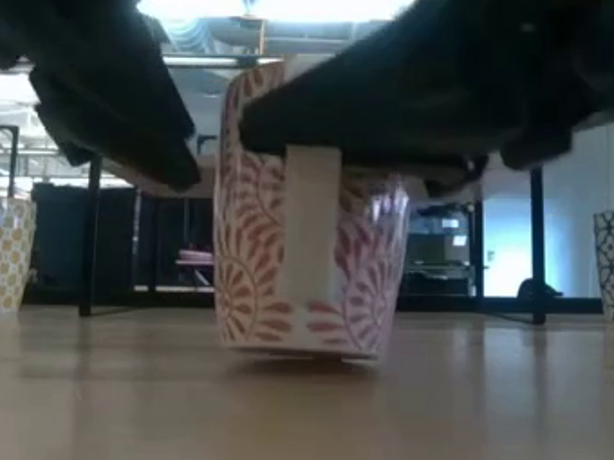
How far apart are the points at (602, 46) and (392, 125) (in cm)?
6.4
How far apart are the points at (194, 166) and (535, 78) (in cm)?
12.8
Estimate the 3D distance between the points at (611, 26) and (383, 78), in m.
0.066
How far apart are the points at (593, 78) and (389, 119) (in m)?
0.060
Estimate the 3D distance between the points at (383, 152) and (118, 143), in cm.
11.1
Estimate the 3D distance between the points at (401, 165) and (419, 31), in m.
0.043
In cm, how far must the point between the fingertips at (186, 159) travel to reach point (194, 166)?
1.5
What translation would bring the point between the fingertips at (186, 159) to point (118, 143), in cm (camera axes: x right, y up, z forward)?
-3.1, 0.8, 1.9
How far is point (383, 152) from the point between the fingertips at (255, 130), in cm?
4.1
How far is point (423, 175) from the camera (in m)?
0.208
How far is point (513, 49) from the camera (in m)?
0.156
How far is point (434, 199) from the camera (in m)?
0.263
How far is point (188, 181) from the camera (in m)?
0.225
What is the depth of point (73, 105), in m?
0.241
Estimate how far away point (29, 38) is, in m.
0.188
